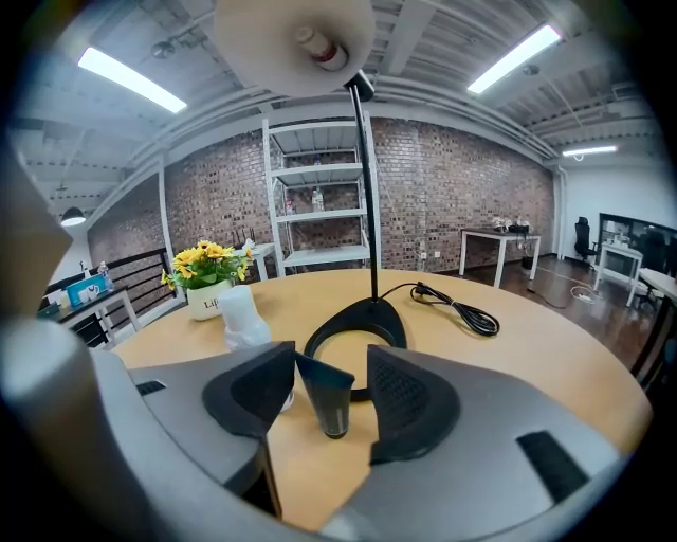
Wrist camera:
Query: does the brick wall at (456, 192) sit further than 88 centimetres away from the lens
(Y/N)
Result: Y
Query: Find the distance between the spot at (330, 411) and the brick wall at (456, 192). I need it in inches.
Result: About 116.7 inches, straight-line.
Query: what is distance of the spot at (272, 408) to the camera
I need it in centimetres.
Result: 6.5 centimetres.
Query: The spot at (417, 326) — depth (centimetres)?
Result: It's about 25.5 centimetres away.
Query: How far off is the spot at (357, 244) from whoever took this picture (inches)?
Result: About 84.7 inches.
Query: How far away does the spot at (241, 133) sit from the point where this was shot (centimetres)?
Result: The depth is 171.4 centimetres.
